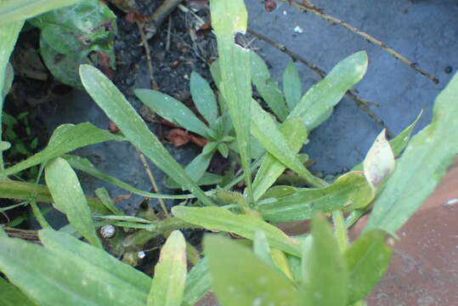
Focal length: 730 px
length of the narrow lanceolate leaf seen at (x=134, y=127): 94 millimetres
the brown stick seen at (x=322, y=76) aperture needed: 4 millimetres
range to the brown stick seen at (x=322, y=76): 518 millimetres
